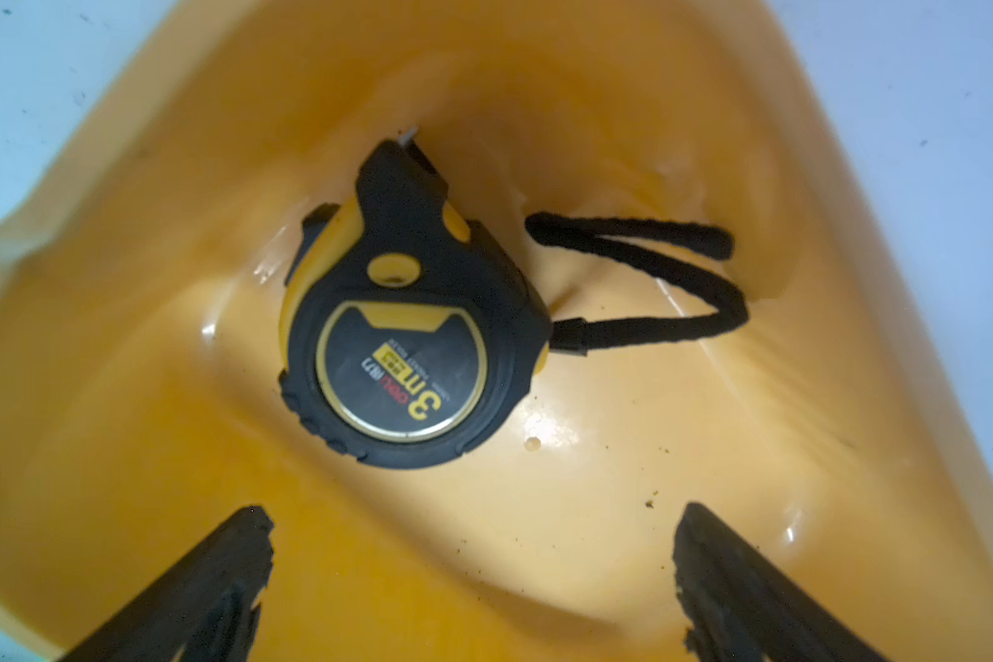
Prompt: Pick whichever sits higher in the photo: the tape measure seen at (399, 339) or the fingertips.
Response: The tape measure seen at (399, 339)

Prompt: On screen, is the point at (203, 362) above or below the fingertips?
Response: Above

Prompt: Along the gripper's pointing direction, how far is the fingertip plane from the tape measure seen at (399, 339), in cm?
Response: 2.0cm

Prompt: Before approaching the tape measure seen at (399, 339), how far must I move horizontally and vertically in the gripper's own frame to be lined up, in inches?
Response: Left 0.7in; up 1.3in

